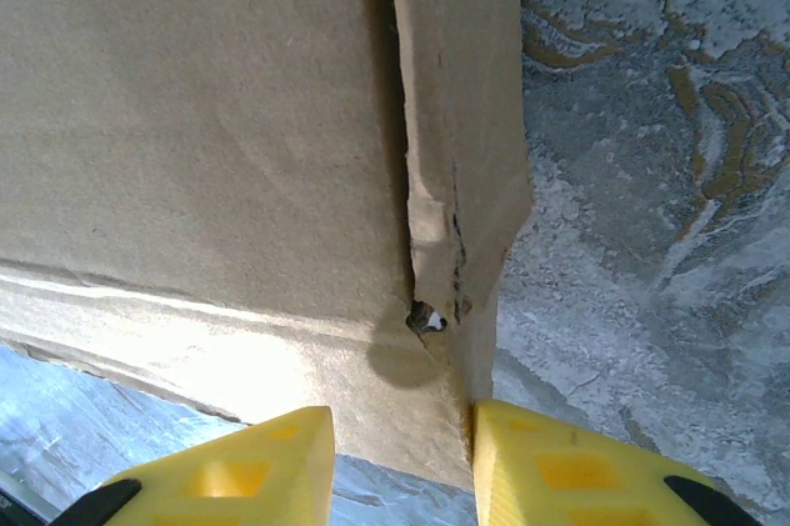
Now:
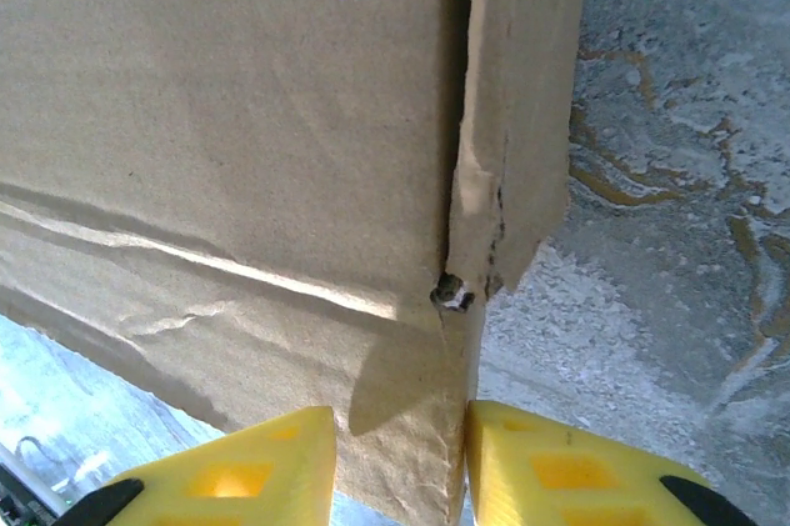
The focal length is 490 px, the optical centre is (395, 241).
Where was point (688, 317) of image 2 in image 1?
[630, 188]
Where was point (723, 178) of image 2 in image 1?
[661, 23]
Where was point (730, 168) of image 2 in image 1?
[669, 11]
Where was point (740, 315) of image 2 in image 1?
[682, 178]
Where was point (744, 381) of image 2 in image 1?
[687, 251]
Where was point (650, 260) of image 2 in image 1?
[590, 127]
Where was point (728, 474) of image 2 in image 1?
[673, 352]
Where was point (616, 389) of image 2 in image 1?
[562, 276]
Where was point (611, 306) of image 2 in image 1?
[553, 185]
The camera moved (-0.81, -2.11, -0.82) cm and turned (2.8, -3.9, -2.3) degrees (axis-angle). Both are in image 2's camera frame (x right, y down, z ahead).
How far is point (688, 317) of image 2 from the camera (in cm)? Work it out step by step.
Same point in image 1: (630, 188)
Lens distortion: small
With the camera's turn undone = (630, 188) rotated by (-2.8, 3.9, 2.3) degrees = (673, 221)
Shift in y = 221 − 317 = -96 px
Pixels from centre = 221 − 241 = -20 px
Depth = (focal length × move down − pixels from centre × move ahead) ÷ shift = (490 × (-2.11) − (-20) × (-0.82)) ÷ (-96) = (-1033.9 − 16.4) ÷ (-96) = -1050.3 ÷ (-96) = 10.9 cm
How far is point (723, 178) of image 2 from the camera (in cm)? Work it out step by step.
Same point in image 1: (661, 23)
Lens distortion: small
With the camera's turn undone = (661, 23) rotated by (-2.8, 3.9, 2.3) degrees = (708, 55)
Shift in y = 55 − 178 = -123 px
Pixels from centre = 55 − 241 = -186 px
Depth = (focal length × move down − pixels from centre × move ahead) ÷ shift = (490 × (-2.11) − (-186) × (-0.82)) ÷ (-123) = (-1033.9 − 152.52) ÷ (-123) = -1186.42 ÷ (-123) = 9.6 cm
